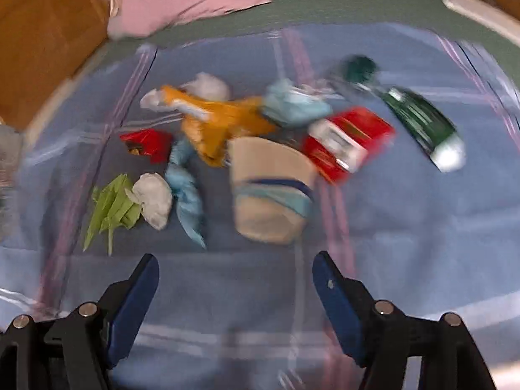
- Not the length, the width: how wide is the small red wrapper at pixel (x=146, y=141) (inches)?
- 1.5 in
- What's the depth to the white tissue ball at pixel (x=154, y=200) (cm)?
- 26.2 cm
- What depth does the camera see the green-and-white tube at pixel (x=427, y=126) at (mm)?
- 232 mm
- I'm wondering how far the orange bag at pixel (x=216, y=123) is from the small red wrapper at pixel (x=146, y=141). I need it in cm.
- 12.9 cm
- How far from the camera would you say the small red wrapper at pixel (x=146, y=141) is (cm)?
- 31.5 cm
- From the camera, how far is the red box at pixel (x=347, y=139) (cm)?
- 25.0 cm
